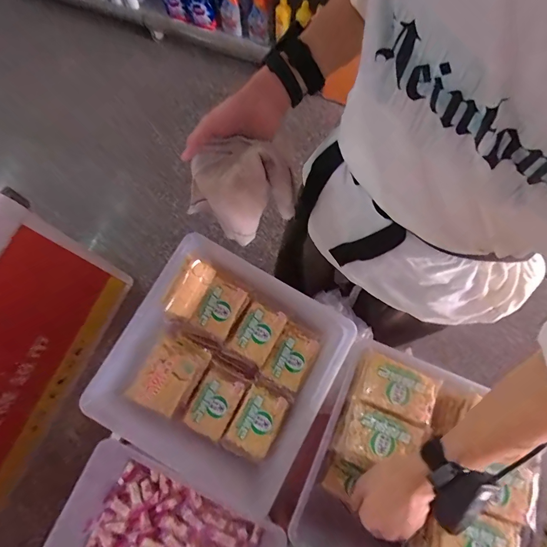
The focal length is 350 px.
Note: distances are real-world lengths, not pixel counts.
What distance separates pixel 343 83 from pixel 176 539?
0.704 m

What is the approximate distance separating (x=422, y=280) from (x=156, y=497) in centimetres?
53.2

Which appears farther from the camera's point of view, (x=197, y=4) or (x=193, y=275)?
(x=197, y=4)

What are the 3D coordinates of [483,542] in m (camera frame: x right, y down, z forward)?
(0.268, 0.343, 0.444)

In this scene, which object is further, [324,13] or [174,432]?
[174,432]

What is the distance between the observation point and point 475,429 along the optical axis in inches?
14.70

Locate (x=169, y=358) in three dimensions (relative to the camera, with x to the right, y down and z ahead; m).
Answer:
(-0.163, 0.134, 0.547)

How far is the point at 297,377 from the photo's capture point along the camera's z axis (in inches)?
22.94

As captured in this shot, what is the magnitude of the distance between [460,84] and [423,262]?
22.0 centimetres

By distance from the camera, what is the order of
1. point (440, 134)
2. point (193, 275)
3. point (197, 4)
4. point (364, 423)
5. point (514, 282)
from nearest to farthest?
1. point (440, 134)
2. point (514, 282)
3. point (364, 423)
4. point (193, 275)
5. point (197, 4)

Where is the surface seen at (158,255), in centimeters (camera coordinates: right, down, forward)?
(-54.6, -8.5, 164.9)

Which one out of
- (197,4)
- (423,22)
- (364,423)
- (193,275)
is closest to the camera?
(423,22)

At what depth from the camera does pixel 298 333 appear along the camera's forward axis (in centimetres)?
60.0

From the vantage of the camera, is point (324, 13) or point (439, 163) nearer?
point (439, 163)

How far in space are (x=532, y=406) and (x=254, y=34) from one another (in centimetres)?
195.3

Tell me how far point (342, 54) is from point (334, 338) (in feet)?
1.371

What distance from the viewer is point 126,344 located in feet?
1.718

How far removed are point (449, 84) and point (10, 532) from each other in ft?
4.174

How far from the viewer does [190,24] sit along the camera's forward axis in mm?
1671

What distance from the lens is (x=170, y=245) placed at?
5.522 ft

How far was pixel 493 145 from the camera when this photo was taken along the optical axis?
239 mm

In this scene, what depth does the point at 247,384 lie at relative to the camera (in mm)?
577

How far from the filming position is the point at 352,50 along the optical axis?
44.3 cm
